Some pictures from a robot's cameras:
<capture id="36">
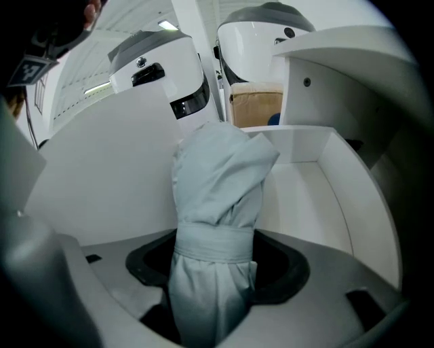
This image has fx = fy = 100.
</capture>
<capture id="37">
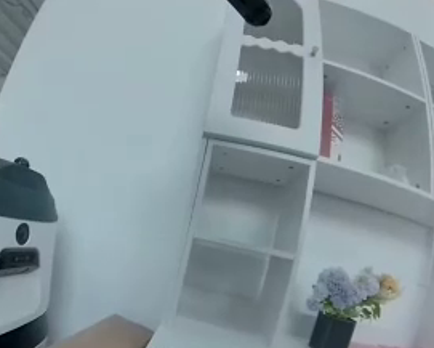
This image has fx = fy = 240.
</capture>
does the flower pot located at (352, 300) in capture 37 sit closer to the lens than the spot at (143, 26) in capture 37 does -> Yes
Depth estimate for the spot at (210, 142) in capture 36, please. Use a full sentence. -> Relative to the camera, the spot at (210, 142) in capture 36 sits at a depth of 9.2 centimetres.
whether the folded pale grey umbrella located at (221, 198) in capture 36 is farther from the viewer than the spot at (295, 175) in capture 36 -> No
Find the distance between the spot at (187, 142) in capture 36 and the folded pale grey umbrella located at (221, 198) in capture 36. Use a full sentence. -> The distance separating the spot at (187, 142) in capture 36 and the folded pale grey umbrella located at (221, 198) in capture 36 is roughly 6.6 centimetres.
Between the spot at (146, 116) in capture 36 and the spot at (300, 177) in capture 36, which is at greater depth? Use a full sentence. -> Of the spot at (146, 116) in capture 36 and the spot at (300, 177) in capture 36, the more remote from the camera is the spot at (300, 177) in capture 36.
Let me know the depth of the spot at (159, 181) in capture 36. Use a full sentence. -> The depth of the spot at (159, 181) in capture 36 is 12.2 centimetres.
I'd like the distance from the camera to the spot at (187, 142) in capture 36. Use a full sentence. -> Along the camera's viewing axis, the spot at (187, 142) in capture 36 is 10.2 centimetres out.
